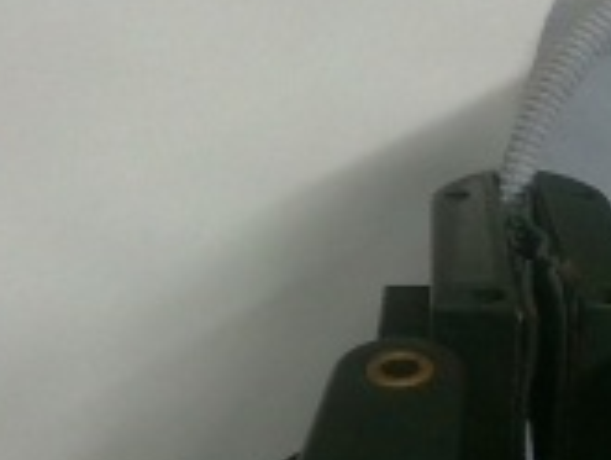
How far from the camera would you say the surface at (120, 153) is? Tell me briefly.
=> I'd estimate 195 millimetres.
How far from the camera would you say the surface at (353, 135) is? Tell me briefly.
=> I'd estimate 197 millimetres.
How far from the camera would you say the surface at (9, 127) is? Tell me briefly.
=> I'd estimate 199 millimetres.
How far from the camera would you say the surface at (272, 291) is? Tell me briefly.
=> I'd estimate 178 millimetres.
